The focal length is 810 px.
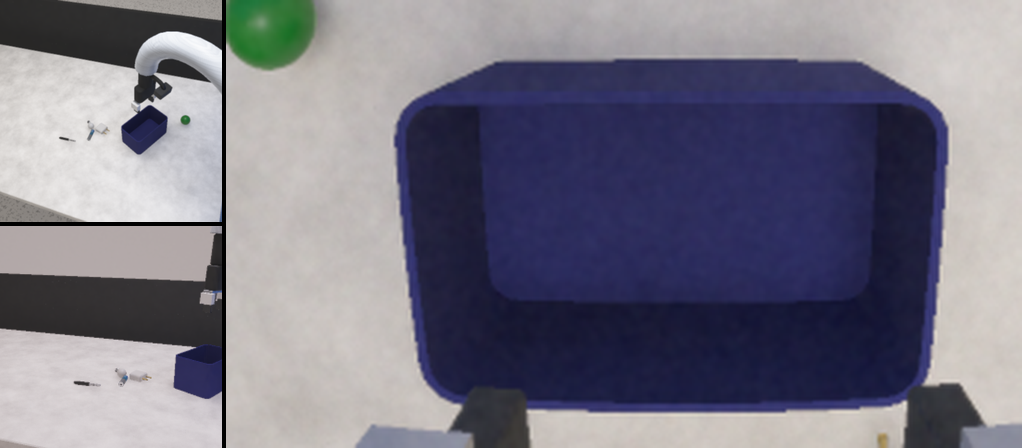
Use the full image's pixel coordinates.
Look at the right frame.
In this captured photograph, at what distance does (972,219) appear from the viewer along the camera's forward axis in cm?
31.7

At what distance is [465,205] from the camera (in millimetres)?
305

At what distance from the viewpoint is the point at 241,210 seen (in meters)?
0.35

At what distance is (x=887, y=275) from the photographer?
0.958 feet

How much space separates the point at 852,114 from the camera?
1.003 feet
